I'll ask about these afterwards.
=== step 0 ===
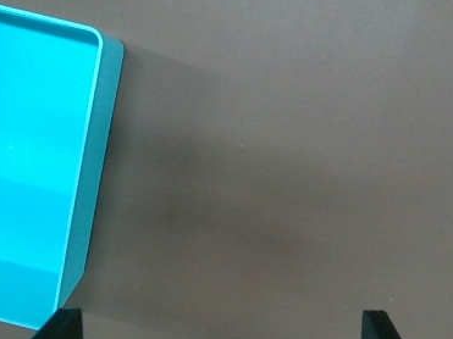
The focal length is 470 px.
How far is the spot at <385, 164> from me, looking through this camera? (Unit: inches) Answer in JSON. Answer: {"value_in": 21.6}
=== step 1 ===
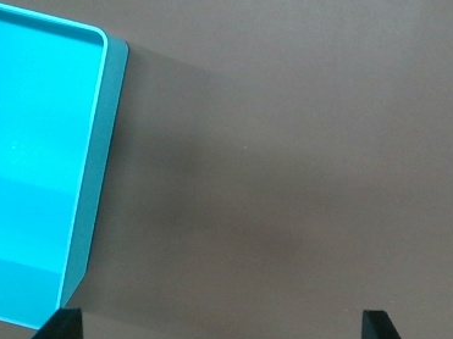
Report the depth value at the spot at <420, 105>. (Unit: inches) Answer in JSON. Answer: {"value_in": 20.8}
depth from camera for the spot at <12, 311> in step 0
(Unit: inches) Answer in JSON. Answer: {"value_in": 20.9}
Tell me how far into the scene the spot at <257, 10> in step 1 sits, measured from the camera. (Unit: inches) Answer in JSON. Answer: {"value_in": 20.5}
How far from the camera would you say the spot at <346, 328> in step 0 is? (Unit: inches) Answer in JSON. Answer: {"value_in": 23.7}
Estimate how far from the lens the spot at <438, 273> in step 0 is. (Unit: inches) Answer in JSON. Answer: {"value_in": 22.6}
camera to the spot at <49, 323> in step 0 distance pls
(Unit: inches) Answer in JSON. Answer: {"value_in": 5.6}
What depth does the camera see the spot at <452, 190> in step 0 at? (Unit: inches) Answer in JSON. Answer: {"value_in": 21.6}
